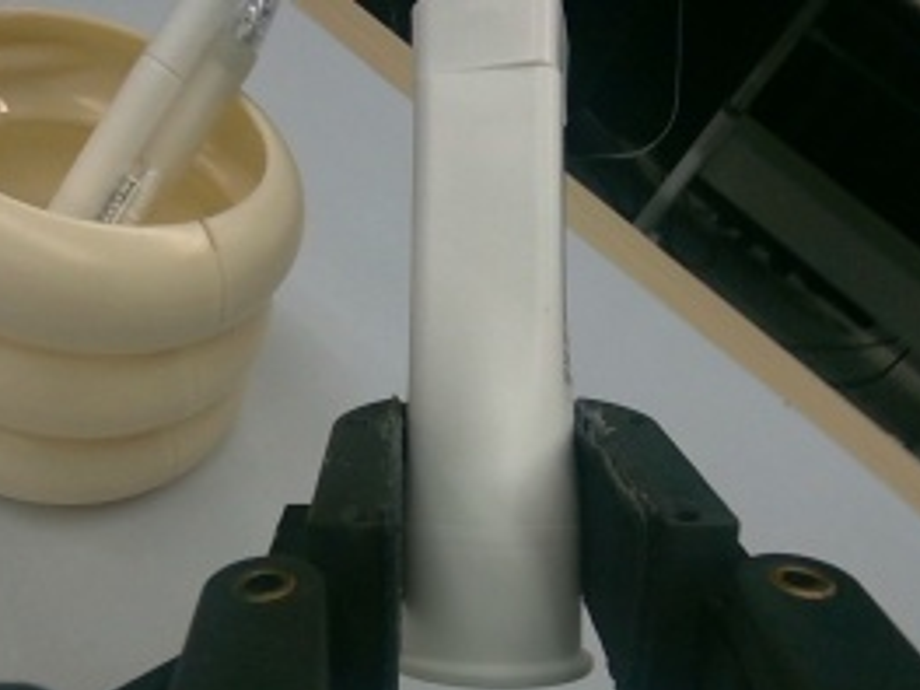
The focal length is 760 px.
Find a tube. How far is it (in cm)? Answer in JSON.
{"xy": [487, 330], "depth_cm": 8.7}
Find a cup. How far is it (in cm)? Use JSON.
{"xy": [54, 264], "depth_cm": 14.6}
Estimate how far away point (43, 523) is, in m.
0.210
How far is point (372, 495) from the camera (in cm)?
7.0
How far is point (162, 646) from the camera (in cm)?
20.3
